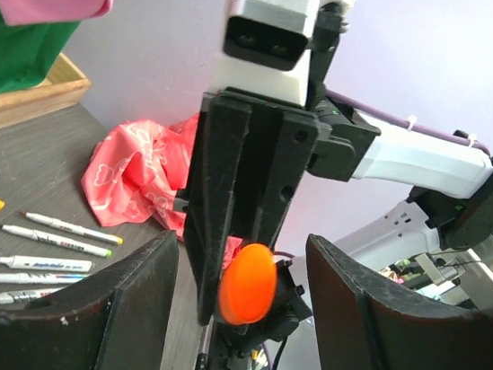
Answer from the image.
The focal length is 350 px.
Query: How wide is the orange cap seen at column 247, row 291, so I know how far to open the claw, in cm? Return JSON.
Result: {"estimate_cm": 2.0}
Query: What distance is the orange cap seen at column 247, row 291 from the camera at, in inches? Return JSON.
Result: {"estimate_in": 4.6}
